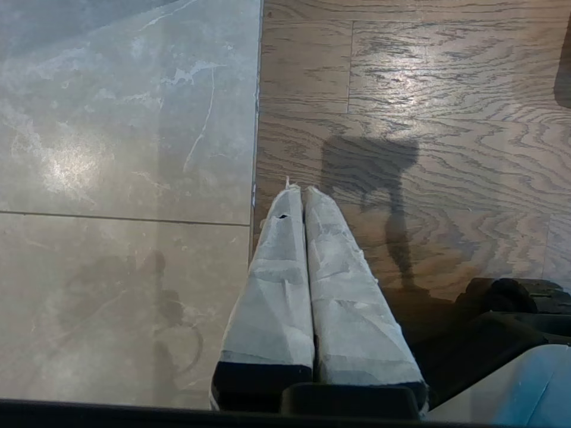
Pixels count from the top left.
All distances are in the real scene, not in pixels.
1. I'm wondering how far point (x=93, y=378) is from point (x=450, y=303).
22.5 inches
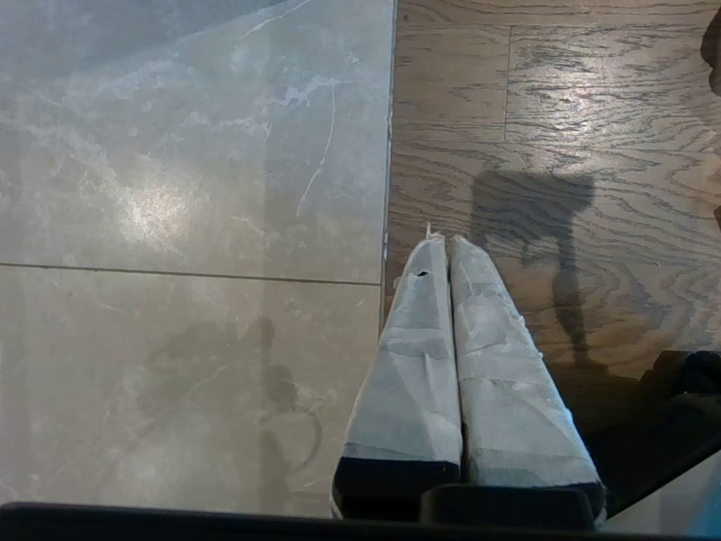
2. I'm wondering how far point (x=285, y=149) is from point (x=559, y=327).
15.0 inches
